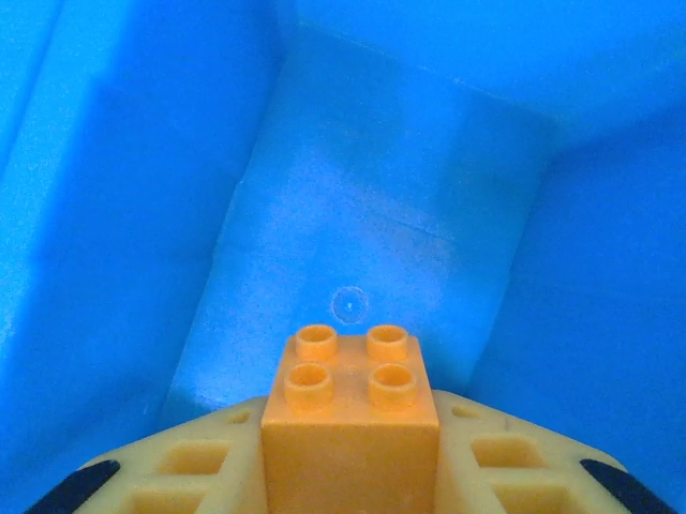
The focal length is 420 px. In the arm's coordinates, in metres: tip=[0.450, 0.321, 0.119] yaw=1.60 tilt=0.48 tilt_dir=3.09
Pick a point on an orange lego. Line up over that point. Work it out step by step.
Orange lego: at (353, 375)
Where the gripper would land: (349, 415)
Gap right in the picture ≈ 0.000 m
Gap up in the picture ≈ 0.011 m
Picture right, in the arm's axes = (cos(yaw), sin(yaw)) = (cos(1.60), sin(1.60)) = (-0.029, 1.000)
Picture up, in the arm's axes = (-sin(yaw), cos(yaw)) = (-1.000, -0.029)
Move = gap right × picture right + gap up × picture up = 0.000 × (-0.029, 1.000) + 0.011 × (-1.000, -0.029) = (-0.011, 0.000) m
Goal = tip + move = (0.450, 0.321) + (-0.011, 0.000) = (0.439, 0.321) m
Distance to move = √((-0.011)² + 0.000²) = 0.011 m
Lined up before the move (within 0.02 m)? 0.011 < 0.02, so yes
